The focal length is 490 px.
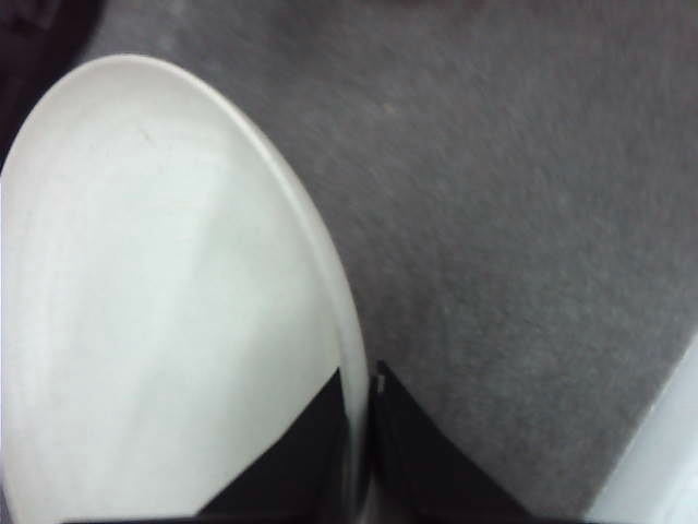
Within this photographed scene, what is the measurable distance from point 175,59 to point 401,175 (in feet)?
0.447

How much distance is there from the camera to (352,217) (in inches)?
7.81

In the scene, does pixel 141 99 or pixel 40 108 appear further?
pixel 40 108

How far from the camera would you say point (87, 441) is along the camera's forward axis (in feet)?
0.658

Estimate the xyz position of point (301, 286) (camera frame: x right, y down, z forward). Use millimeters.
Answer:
(-17, 7, 133)

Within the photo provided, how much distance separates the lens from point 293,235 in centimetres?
13.1

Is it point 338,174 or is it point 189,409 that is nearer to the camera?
point 189,409

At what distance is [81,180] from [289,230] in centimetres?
10.8

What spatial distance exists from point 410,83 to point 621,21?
7.6cm

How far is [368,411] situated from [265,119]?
6.11 inches

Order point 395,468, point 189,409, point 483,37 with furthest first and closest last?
point 483,37 → point 189,409 → point 395,468

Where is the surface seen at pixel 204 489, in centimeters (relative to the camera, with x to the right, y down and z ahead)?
(-5.1, 7.4, 16.1)

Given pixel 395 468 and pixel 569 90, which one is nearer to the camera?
pixel 395 468

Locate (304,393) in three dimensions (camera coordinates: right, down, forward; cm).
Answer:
(-1.6, 3.6, 13.3)

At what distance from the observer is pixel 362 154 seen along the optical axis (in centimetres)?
20.0

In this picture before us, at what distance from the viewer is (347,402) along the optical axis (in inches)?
4.06

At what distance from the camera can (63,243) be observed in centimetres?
20.5

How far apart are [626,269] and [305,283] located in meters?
0.107

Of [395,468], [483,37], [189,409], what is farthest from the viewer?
[483,37]

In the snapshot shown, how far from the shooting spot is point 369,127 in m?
0.201

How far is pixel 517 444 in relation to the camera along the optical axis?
0.555ft

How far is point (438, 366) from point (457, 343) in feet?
0.036

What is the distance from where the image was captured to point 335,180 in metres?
0.203
